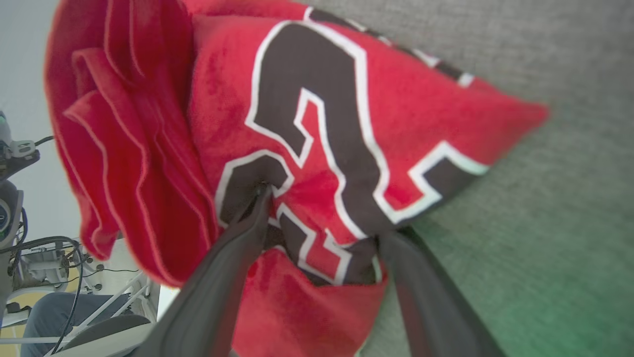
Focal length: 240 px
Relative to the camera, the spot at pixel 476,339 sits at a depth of 5.1 cm.
